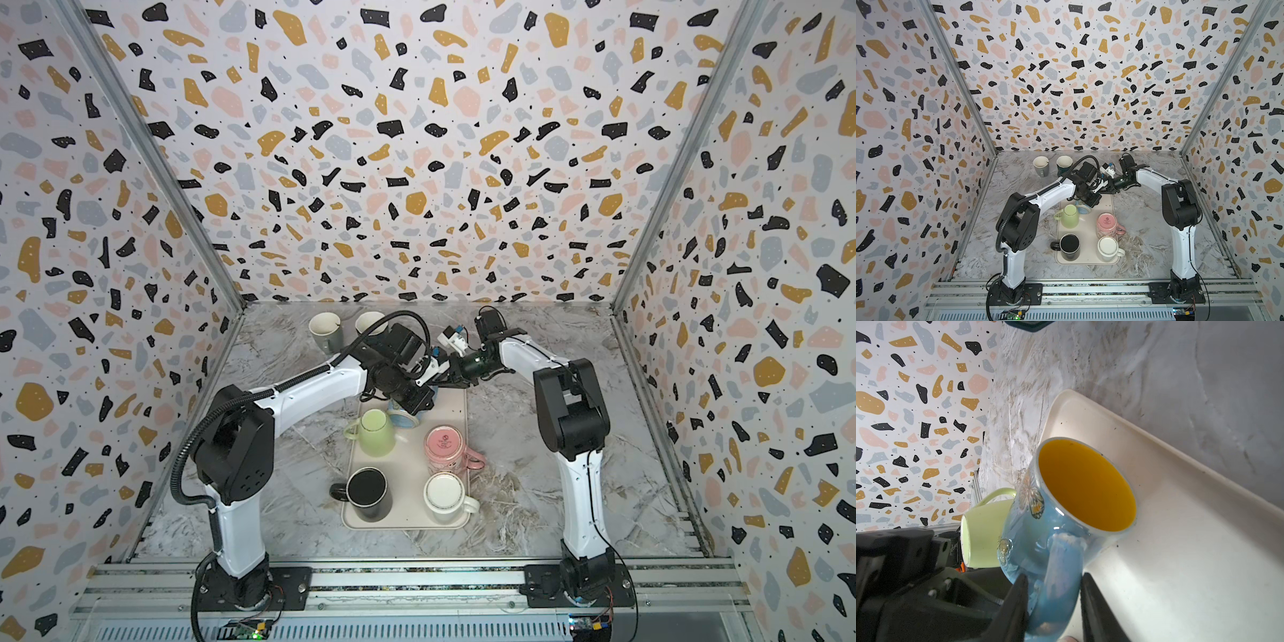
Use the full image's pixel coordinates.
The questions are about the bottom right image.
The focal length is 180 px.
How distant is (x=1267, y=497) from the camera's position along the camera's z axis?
3.93 inches

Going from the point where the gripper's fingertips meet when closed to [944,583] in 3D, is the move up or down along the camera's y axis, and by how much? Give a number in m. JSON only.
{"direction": "down", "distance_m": 0.017}

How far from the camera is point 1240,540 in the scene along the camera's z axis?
10.5cm

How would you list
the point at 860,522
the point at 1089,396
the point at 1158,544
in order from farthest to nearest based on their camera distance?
1. the point at 860,522
2. the point at 1089,396
3. the point at 1158,544

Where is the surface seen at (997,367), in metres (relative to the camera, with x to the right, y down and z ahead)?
(-0.201, -0.295, 0.481)

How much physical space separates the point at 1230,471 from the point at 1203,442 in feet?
0.071

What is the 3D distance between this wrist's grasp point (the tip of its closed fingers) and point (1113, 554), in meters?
0.089

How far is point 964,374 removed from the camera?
0.523m

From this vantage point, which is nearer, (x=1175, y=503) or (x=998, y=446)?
(x=1175, y=503)

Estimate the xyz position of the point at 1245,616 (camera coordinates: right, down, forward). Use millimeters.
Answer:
(91, 66, 103)

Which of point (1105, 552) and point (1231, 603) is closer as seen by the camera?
point (1231, 603)

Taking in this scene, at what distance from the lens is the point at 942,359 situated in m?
0.481

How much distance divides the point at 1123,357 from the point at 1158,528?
0.462 ft

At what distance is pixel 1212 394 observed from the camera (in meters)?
0.117

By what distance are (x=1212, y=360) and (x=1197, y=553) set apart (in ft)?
0.365

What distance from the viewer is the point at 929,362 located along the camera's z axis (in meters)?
0.471

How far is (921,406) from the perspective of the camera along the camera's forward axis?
515mm

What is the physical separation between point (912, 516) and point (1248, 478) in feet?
3.146

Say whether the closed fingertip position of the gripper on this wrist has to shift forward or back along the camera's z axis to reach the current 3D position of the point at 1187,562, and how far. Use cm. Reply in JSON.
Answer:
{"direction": "forward", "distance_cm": 2.9}

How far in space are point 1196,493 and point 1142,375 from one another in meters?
0.095

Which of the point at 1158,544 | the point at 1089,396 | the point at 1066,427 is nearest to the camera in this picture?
the point at 1158,544

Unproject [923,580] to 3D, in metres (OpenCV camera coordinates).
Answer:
(-0.097, 0.061, 0.111)

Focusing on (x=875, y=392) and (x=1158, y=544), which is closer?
(x=1158, y=544)

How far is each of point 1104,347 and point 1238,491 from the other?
164 mm

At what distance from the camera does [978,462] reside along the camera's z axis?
0.700 meters

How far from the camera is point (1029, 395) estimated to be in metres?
0.317

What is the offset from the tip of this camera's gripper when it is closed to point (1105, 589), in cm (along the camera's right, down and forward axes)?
(4.2, 4.6, 8.0)
